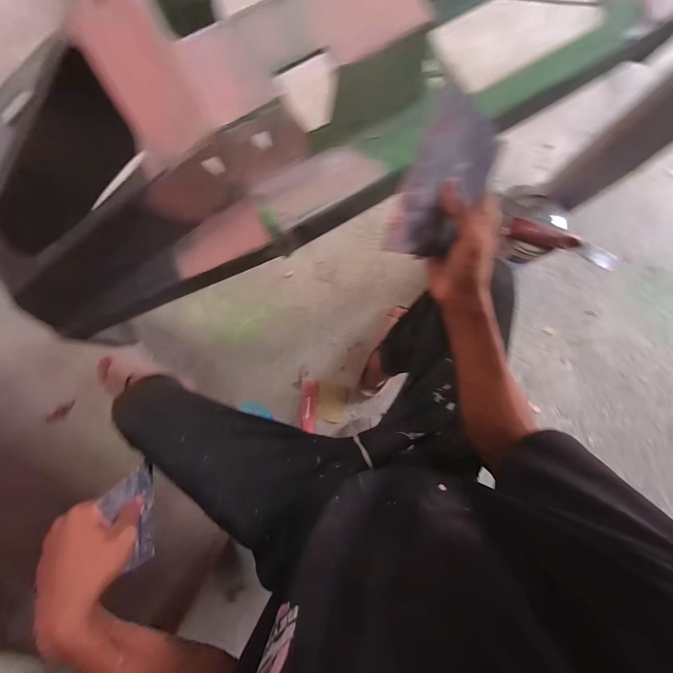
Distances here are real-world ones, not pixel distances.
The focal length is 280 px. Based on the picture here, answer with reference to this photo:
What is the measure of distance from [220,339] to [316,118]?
72.6 cm

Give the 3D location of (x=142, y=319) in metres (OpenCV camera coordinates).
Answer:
(-0.539, -0.047, 0.790)

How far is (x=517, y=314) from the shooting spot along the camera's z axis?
3.077 ft

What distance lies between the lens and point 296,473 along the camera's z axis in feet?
1.489

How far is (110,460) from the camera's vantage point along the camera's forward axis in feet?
3.076

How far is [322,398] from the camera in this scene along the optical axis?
888 millimetres

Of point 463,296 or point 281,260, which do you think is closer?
point 463,296

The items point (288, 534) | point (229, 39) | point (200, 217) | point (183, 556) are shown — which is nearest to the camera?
point (229, 39)

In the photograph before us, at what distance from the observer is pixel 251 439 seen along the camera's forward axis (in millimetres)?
448

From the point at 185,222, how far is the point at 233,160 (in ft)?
0.348

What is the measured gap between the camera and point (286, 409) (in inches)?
34.65

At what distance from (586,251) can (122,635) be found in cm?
106.4

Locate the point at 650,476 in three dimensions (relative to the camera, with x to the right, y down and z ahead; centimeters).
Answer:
(109.8, 48.9, 99.2)

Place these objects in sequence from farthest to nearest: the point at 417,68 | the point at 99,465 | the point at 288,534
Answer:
the point at 99,465, the point at 288,534, the point at 417,68

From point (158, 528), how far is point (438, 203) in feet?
3.375

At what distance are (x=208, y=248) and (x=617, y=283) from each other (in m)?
1.285

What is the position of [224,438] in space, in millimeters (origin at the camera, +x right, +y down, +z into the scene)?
(-168, 154, 427)

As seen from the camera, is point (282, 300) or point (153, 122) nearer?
point (153, 122)

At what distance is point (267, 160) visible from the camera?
31.0cm

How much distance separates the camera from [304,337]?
90.2 centimetres

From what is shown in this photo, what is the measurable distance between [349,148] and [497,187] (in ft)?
2.963

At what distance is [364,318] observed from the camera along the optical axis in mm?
902

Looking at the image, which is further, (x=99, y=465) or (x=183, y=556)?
(x=99, y=465)
